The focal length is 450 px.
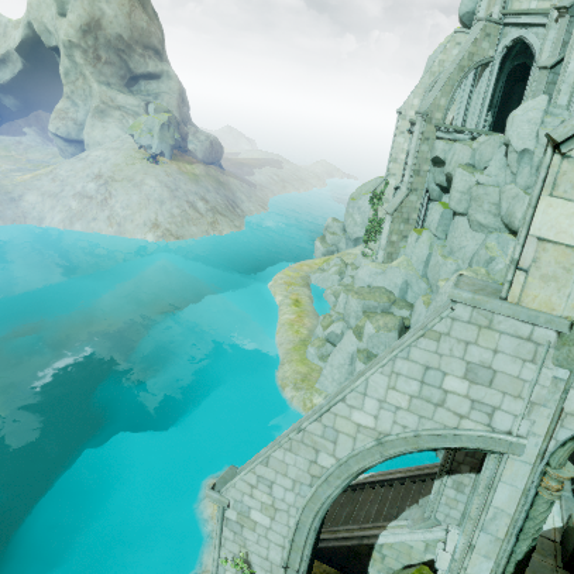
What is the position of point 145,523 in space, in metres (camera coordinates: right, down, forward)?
(-5.12, 8.77, 17.65)

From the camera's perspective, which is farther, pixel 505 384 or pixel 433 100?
pixel 433 100

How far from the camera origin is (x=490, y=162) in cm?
2285

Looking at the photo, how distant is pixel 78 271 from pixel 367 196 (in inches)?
1100

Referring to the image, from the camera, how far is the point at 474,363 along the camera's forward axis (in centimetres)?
654

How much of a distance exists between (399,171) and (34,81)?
59.3 meters

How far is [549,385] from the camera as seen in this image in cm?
613

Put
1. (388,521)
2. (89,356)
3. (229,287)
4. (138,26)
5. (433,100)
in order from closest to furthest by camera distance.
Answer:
(388,521)
(433,100)
(89,356)
(229,287)
(138,26)

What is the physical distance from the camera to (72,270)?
4347 centimetres

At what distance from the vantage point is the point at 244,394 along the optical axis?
25196mm

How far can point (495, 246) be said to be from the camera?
22749 mm

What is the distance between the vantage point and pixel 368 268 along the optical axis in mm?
30480

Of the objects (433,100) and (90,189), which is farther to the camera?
(90,189)

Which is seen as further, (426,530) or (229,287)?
(229,287)

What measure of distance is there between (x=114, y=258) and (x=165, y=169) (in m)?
12.9

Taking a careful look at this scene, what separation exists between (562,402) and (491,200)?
62.9 feet

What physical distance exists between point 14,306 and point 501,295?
129ft

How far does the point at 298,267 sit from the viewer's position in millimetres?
43039

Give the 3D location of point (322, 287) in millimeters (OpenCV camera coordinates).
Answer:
(3311, -36, 40045)

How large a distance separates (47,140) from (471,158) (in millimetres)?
64512

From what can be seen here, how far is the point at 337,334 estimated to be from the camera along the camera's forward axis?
91.0ft

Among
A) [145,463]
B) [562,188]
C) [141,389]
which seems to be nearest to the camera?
[562,188]

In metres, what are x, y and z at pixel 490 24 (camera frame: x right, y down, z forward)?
(12.49, -16.09, 26.07)
